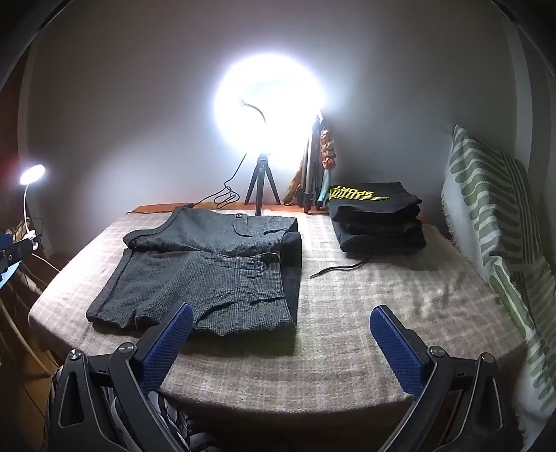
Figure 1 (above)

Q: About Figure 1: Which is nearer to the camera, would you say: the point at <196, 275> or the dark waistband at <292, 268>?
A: point at <196, 275>
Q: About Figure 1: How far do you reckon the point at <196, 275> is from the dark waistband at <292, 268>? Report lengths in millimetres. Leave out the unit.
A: 180
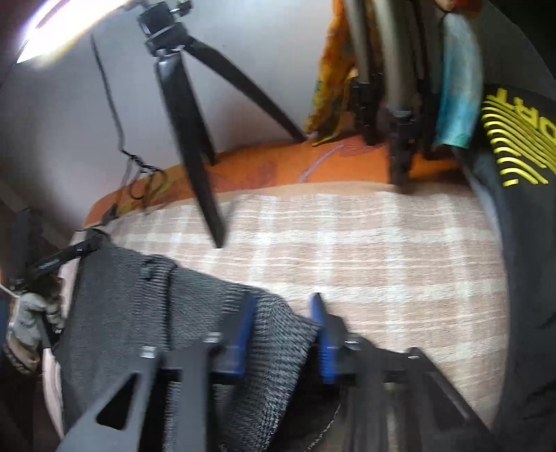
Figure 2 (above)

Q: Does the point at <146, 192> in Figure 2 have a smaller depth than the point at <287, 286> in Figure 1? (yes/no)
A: yes
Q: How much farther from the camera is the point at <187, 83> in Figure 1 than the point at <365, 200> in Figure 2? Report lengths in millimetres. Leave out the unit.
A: 344
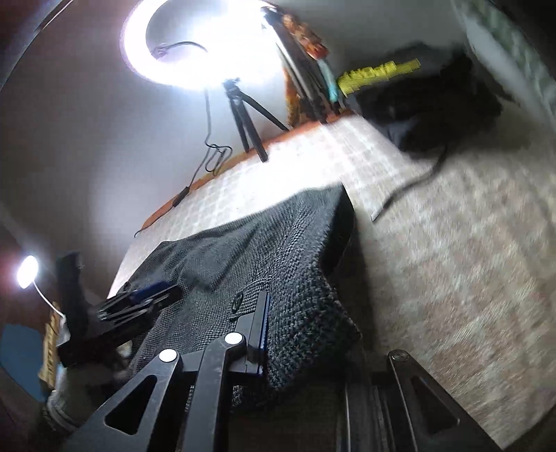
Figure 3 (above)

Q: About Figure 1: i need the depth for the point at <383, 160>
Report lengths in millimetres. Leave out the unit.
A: 645
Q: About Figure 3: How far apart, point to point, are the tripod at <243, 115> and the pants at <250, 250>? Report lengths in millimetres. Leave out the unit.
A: 324
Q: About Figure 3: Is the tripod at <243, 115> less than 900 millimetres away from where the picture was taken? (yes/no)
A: yes
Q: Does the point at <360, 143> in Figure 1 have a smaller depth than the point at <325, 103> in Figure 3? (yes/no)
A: no
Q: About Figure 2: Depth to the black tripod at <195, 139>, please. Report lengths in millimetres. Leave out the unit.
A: 144
